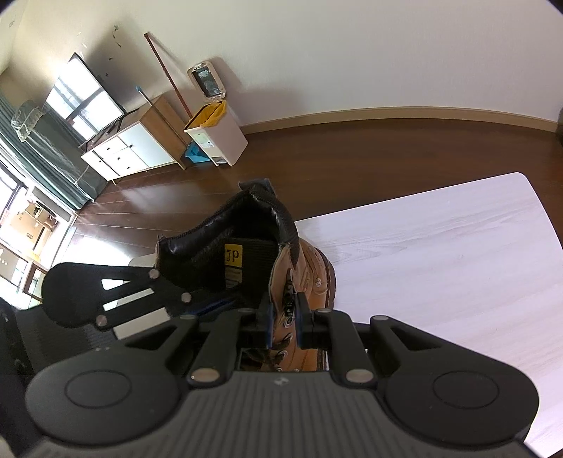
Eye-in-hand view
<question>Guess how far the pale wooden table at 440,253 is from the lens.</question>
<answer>around 25.9 centimeters</answer>
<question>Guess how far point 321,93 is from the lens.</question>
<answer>around 134.5 centimeters</answer>
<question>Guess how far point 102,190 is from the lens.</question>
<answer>around 264.4 centimeters</answer>
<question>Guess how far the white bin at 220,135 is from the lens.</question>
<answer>around 148.8 centimeters</answer>
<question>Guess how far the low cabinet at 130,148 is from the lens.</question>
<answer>around 173.7 centimeters</answer>
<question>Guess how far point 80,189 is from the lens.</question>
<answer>around 246.1 centimeters</answer>
